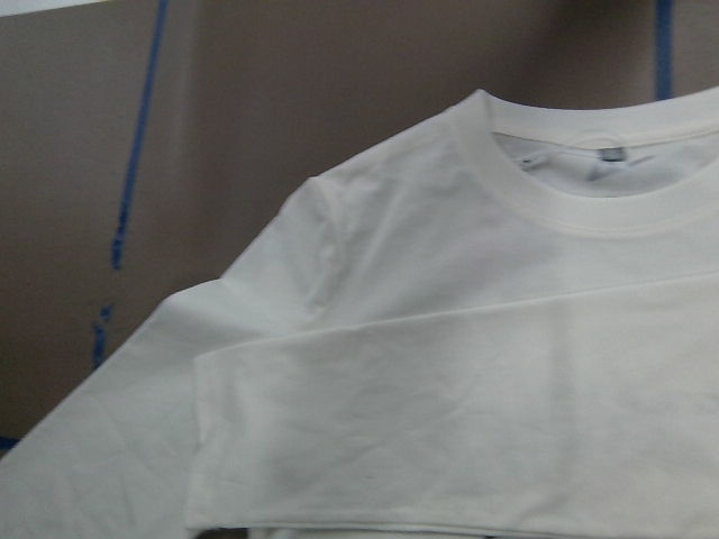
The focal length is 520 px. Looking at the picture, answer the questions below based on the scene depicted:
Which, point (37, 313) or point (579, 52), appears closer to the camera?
point (579, 52)

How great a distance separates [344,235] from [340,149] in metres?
0.07

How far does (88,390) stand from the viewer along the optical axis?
39.7 cm

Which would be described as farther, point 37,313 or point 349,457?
point 37,313

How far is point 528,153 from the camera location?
1.131 feet

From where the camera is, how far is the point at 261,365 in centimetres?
36.3

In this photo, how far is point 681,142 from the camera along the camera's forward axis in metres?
0.32

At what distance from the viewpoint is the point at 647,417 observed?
294mm

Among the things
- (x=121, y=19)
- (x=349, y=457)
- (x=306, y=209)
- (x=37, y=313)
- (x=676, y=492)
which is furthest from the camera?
(x=121, y=19)

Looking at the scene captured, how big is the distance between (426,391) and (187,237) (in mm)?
217

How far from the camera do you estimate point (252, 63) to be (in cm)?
42.3

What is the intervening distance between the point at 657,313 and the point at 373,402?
0.18m

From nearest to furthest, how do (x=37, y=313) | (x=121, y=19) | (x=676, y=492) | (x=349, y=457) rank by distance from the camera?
(x=676, y=492), (x=349, y=457), (x=37, y=313), (x=121, y=19)

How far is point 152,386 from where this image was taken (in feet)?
1.25

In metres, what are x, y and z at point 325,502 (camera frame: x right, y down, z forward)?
(-0.023, 0.150, 0.331)

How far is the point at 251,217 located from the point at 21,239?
8.59 inches

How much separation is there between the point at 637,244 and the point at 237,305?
0.27 meters

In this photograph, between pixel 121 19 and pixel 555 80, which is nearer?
pixel 555 80

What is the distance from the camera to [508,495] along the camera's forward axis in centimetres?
30.4

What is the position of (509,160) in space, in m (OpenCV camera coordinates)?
(0.099, -0.072, 0.347)

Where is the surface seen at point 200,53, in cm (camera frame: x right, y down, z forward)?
(-13.6, -18.2, 43.9)

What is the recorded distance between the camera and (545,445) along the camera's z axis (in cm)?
30.5

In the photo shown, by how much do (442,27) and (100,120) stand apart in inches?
11.80
